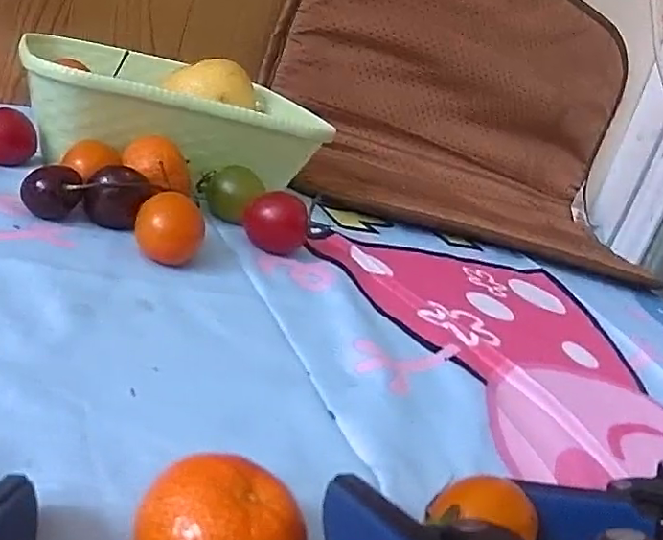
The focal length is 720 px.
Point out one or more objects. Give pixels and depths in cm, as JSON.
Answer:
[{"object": "brown cushion", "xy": [451, 76], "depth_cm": 59.7}, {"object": "yellow fruit", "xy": [212, 78], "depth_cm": 43.6}, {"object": "pale green basket", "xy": [174, 115], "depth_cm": 33.2}, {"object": "mandarin orange", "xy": [219, 535], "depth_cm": 13.5}]

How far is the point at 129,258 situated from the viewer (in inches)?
11.01

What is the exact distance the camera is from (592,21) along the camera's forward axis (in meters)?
0.64

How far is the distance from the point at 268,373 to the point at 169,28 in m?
0.36

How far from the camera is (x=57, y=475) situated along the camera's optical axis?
162 millimetres

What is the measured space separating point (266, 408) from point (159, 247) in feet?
0.29

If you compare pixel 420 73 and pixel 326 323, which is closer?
pixel 326 323

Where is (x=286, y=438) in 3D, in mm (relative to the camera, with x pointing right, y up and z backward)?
(-13, -51, -214)

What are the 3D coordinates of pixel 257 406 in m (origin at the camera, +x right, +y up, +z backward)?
(-0.023, -0.043, -0.223)

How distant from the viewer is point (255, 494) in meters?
0.14

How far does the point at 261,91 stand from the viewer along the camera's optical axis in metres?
0.49

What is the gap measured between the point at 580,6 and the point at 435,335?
45.8cm

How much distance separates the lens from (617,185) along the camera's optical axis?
74.9cm

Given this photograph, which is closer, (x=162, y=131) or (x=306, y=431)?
(x=306, y=431)

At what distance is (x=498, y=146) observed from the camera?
65.5 cm

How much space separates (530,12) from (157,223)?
46.1 cm

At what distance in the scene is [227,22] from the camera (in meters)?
0.52

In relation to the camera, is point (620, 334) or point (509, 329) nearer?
point (509, 329)
